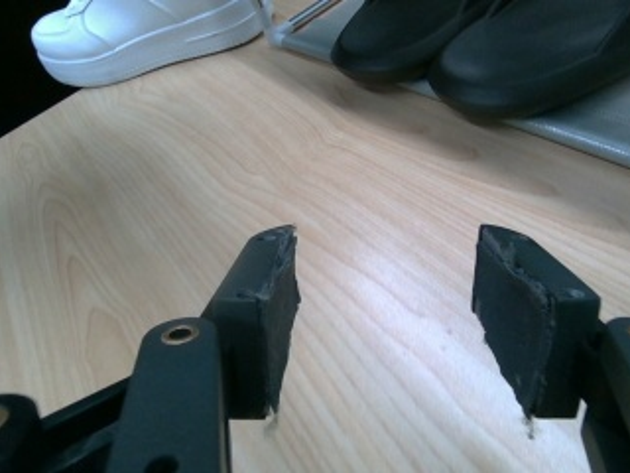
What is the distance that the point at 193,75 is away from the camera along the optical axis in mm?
424

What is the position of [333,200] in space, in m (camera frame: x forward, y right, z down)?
(0.255, 0.012, -0.022)

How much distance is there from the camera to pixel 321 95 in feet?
1.084

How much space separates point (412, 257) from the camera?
21.2 centimetres

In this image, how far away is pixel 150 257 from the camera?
27.7 centimetres

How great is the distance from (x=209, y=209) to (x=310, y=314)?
4.54 inches

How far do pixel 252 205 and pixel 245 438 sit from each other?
140mm

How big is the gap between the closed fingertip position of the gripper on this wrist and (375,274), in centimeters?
10.4

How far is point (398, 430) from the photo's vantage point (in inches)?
6.48

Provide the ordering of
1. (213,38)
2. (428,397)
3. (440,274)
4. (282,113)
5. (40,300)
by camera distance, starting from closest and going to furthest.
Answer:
1. (428,397)
2. (440,274)
3. (40,300)
4. (282,113)
5. (213,38)

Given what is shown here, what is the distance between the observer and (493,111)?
8.73 inches

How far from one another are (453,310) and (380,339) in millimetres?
35

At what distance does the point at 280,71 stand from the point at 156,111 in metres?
0.120

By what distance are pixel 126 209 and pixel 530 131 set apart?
27.3 centimetres

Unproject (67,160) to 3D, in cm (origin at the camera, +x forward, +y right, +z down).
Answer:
(39.4, -21.6, -6.7)

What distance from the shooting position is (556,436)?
14.5cm

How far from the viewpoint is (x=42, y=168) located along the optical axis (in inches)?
15.77

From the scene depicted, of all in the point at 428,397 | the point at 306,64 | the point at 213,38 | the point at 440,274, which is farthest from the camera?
the point at 213,38

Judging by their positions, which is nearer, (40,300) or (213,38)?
(40,300)

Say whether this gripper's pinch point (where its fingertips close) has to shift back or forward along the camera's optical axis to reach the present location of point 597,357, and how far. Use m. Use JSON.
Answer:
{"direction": "back", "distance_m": 0.045}

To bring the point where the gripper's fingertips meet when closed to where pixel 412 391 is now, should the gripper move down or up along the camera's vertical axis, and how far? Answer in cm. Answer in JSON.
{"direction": "down", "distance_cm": 5.7}

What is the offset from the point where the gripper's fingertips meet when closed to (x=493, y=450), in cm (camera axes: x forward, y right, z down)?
(3.8, 4.6, 7.1)

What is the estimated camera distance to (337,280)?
219 millimetres

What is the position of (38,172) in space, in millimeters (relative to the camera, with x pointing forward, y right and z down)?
(398, -243, -57)

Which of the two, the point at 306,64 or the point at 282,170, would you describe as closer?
the point at 282,170

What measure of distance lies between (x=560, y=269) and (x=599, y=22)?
22.0 cm

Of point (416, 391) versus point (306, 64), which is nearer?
point (416, 391)
